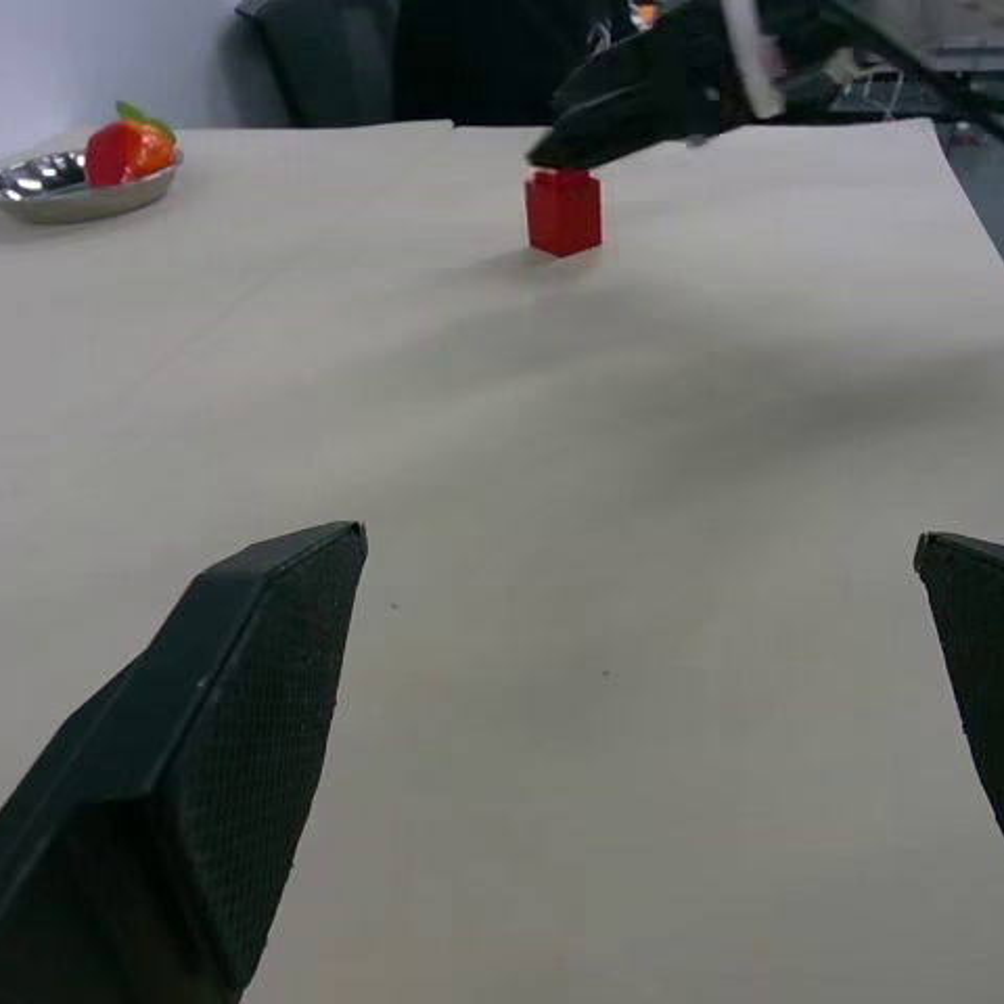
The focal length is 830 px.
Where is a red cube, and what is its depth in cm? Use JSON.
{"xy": [565, 214], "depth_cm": 46.9}
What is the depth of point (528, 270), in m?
0.463
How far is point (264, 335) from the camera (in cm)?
42.0
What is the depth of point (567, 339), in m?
0.391
